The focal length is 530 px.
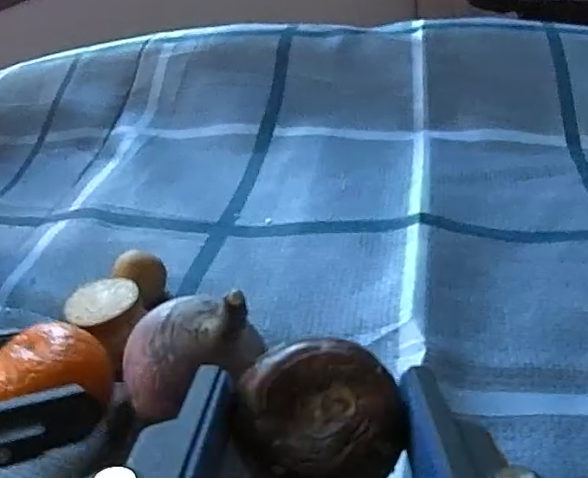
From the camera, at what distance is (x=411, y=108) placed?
1.155 feet

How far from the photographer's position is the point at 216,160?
347mm

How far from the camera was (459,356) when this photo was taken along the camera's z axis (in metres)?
0.188

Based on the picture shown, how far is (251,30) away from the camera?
1.361 ft

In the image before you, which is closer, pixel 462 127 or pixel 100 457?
pixel 100 457

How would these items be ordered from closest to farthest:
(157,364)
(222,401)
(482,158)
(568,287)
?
(222,401), (157,364), (568,287), (482,158)

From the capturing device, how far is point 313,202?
29.3 centimetres

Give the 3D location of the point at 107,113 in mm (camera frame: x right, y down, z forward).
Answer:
(-155, -104, 413)

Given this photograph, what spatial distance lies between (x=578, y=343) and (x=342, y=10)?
2.022m

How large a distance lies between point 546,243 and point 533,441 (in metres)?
0.114

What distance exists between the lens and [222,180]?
0.329m

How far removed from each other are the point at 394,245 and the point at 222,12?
1.536 m

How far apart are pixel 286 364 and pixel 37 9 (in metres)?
1.357

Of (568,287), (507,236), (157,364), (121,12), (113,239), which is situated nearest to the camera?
(157,364)

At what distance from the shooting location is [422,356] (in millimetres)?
183

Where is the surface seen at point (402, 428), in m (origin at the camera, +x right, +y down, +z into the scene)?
(0.023, 0.041, 0.107)

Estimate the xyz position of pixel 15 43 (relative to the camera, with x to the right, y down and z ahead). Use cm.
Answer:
(-69.8, -48.7, 112.8)

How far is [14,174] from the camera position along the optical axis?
393mm

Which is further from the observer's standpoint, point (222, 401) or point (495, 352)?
point (495, 352)

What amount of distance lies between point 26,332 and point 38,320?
0.073m

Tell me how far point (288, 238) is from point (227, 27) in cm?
24.7

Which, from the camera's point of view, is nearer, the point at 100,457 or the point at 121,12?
the point at 100,457

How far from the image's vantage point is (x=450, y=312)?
20.7cm
